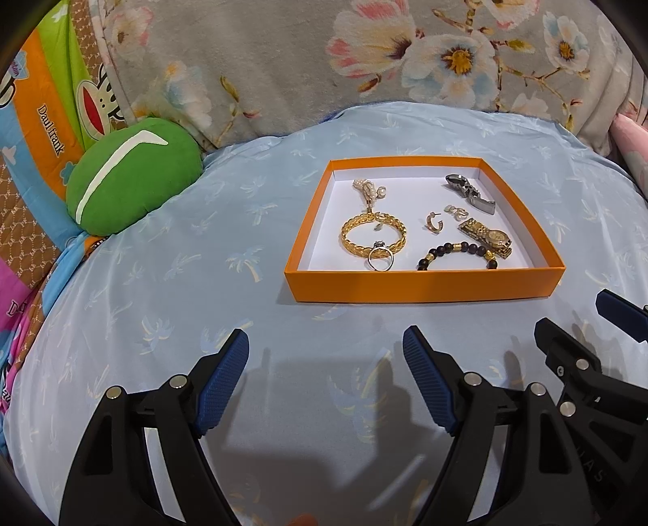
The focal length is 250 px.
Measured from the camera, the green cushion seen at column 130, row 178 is 37.9 cm away.
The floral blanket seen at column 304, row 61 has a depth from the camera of 36.9 cm.
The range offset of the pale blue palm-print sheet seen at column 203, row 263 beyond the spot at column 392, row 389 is 12.2 cm.
